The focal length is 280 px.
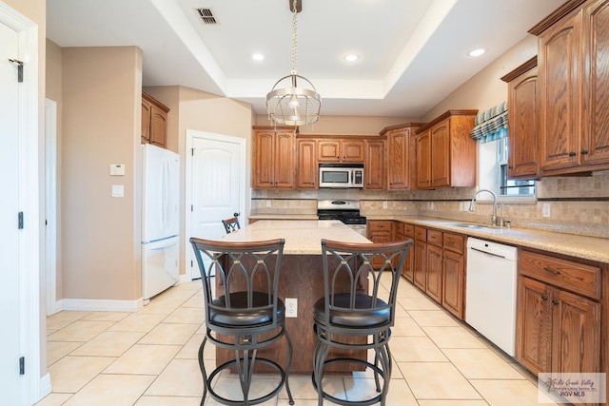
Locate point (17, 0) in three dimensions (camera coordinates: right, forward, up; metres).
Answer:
(-1.49, 1.45, 1.05)

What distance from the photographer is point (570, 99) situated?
5.82 ft

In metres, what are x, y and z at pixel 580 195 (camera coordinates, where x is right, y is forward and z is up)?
(2.07, 2.10, 0.06)

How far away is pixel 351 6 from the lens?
8.43ft

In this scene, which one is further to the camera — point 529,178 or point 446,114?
point 446,114

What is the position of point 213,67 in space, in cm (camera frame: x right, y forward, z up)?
(-116, 357, 172)

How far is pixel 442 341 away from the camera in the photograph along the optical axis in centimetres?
228

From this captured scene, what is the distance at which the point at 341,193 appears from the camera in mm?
5062

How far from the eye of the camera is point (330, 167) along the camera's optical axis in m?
4.76

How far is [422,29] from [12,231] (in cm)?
349

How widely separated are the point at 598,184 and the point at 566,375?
1336mm

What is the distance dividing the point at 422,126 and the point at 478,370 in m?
3.37

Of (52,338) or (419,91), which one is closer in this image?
(52,338)

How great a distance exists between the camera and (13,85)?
1.46m

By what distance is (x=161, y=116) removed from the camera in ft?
11.7

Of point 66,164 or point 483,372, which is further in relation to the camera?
point 66,164

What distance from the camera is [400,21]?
2.77 meters

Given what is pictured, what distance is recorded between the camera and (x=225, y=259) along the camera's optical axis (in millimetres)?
1709

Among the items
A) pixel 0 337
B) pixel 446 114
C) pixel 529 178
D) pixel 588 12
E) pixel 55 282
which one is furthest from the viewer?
pixel 446 114

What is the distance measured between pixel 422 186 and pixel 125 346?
4008 mm

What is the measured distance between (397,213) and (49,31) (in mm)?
5039

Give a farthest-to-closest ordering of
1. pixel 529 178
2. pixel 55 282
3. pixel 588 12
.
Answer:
pixel 55 282, pixel 529 178, pixel 588 12

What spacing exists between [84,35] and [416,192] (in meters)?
4.91
